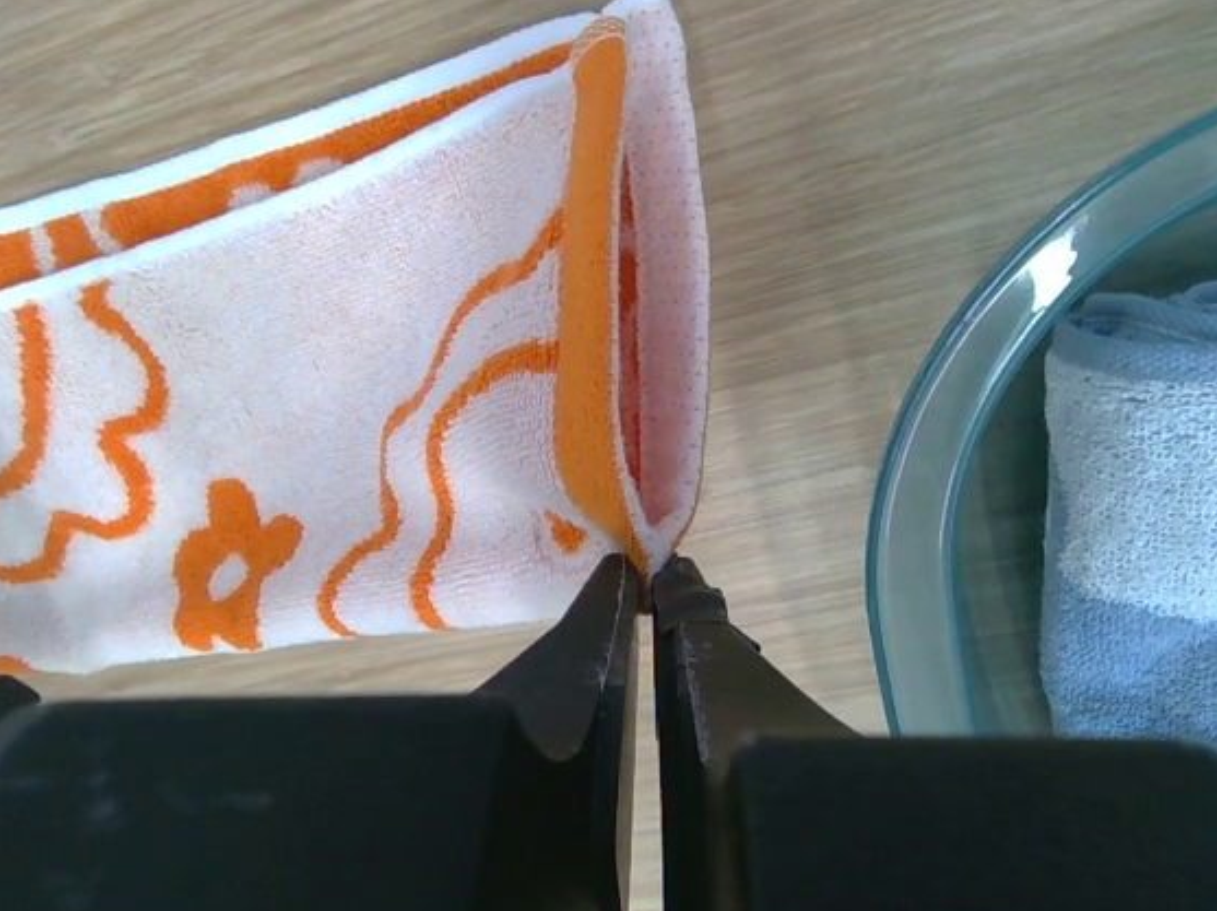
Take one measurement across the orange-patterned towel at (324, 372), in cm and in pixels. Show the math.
Real span ≈ 13.7 cm
Opposite edges: (296, 120), (354, 634)
Apparent span = √((354 - 296)² + (634 - 120)²) = 517 px
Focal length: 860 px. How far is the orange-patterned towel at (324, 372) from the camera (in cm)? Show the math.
Depth = focal length × real span / apparent span = 860 × 13.7 / 517 = 22.8 cm
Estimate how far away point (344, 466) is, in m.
0.231
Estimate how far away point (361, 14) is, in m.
0.196
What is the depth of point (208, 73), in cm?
20.4
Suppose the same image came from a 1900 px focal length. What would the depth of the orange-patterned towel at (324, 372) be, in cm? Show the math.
Depth = focal length × real span / apparent span = 1900 × 13.7 / 517 = 50.3 cm
